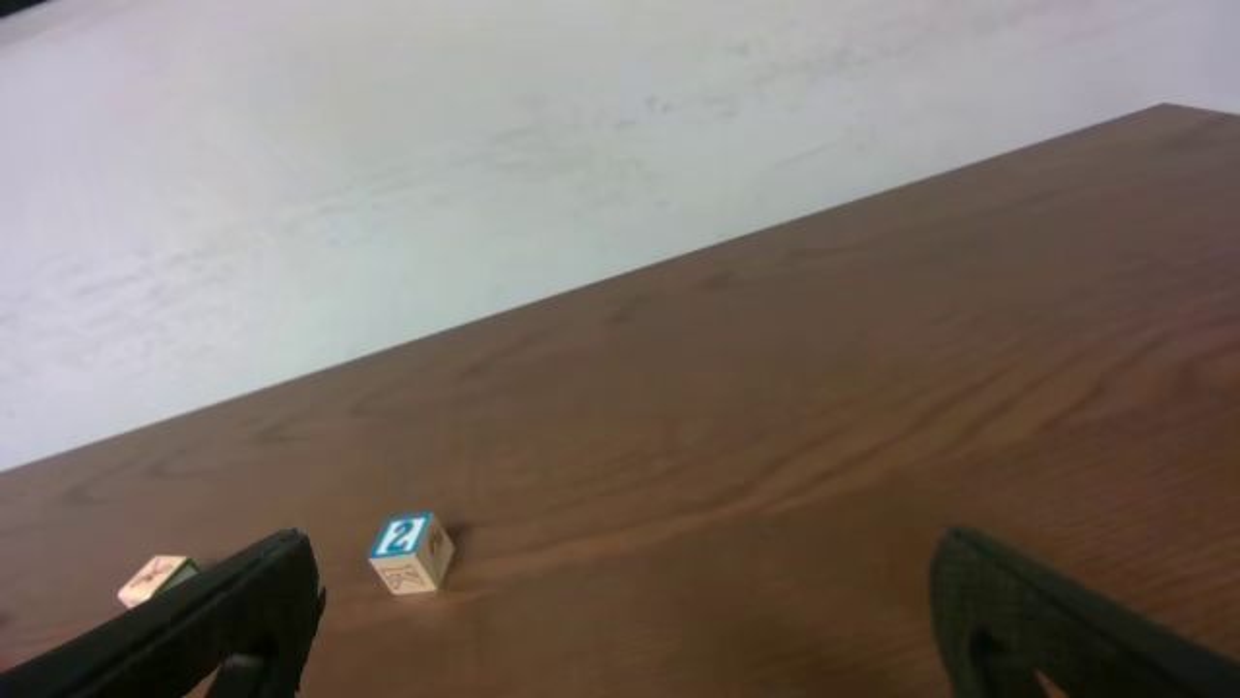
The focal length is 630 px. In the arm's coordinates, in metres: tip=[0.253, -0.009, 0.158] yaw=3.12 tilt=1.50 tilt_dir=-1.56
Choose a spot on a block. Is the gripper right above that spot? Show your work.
Block: pixel (411, 551)
Where the gripper would land: below the picture
Offset right in the picture ≈ -0.157 m
Offset up in the picture ≈ 0.167 m
Picture right, in the arm's axes = (cos(yaw), sin(yaw)) = (cos(3.12), sin(3.12)) = (-1.000, 0.022)
Picture up, in the arm's axes = (-sin(yaw), cos(yaw)) = (-0.022, -1.000)
Move = offset right × picture right + offset up × picture up = -0.157 × (-1.000, 0.022) + 0.167 × (-0.022, -1.000) = (0.153, -0.170) m
Goal = tip + move = (0.253, -0.009) + (0.153, -0.170) = (0.406, -0.179) m
Length of the move = √(0.153² + (-0.170)²) = 0.229 m
Lined up (within 0.02 m)? 0.229 ≥ 0.02, so no
